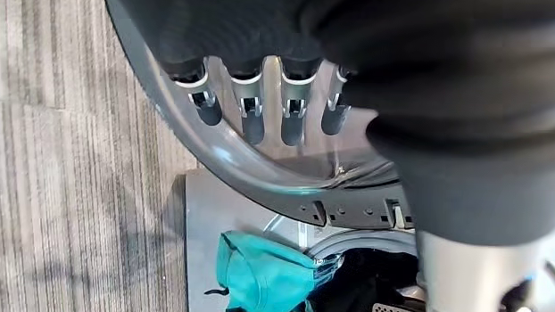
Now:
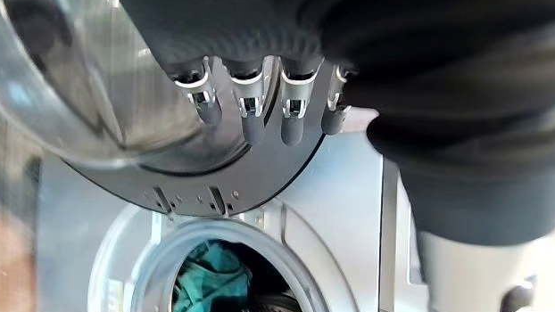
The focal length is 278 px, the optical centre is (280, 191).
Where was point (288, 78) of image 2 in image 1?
on the gripper
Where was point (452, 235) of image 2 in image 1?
on the gripper
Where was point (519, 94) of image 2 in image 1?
on the gripper
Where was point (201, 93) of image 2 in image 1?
on the gripper
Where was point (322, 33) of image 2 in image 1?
on the gripper
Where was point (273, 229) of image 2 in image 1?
hidden
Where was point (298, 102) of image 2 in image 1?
on the gripper
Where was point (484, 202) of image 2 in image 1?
on the gripper
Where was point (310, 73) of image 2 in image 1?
on the gripper
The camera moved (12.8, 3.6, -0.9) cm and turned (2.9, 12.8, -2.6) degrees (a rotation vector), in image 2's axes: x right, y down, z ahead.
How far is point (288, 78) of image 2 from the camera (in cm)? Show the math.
Same point in image 1: it moves with the camera, so can't triangulate
Depth ≈ 12.1 cm
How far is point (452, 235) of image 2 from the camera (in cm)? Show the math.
Same point in image 1: it moves with the camera, so can't triangulate
Depth ≈ 7.3 cm
